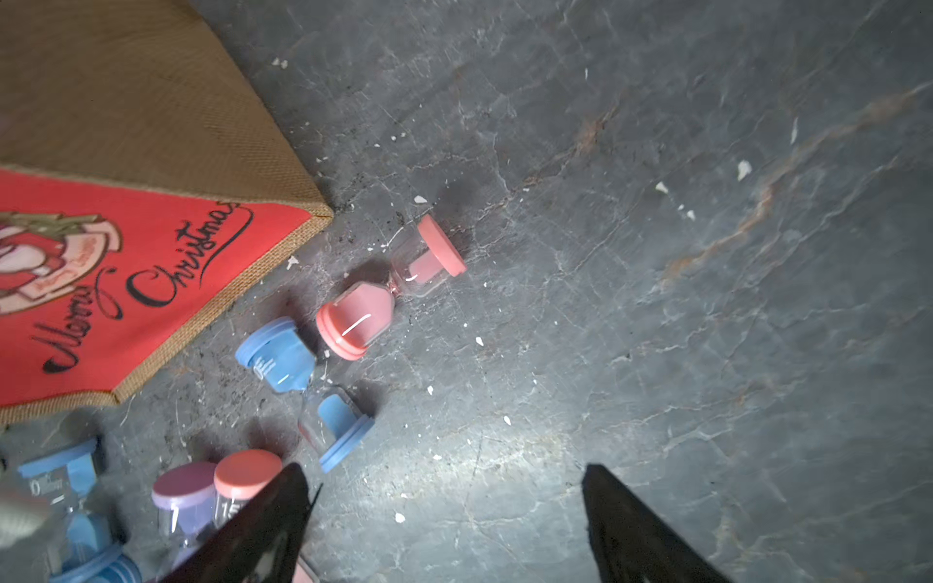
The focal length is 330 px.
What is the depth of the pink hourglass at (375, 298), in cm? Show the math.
Real size ≈ 10.1 cm
Edge pixels: (325, 340), (448, 238)
Size in the image = √((448 − 325)² + (340 − 238)²) = 160 px
Distance from the camera = focal length × real size ÷ size in the image = 330 × 10.1 ÷ 160 = 20.8 cm
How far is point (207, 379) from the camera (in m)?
0.275
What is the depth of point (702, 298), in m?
0.215
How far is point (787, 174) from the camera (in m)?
0.205
